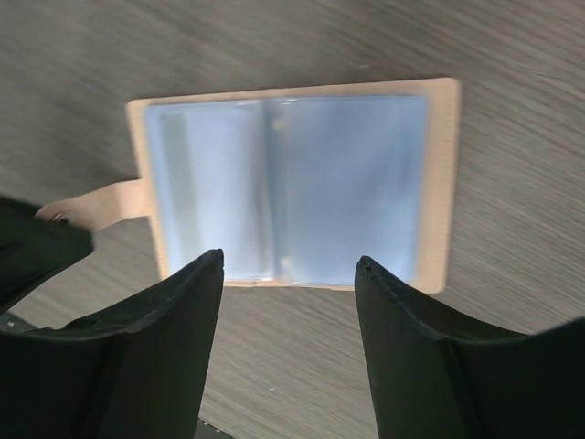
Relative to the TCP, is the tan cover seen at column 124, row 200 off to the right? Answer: nope
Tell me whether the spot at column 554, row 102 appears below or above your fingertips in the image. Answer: above
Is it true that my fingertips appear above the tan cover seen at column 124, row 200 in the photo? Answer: nope
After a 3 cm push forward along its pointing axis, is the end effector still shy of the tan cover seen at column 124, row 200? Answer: yep
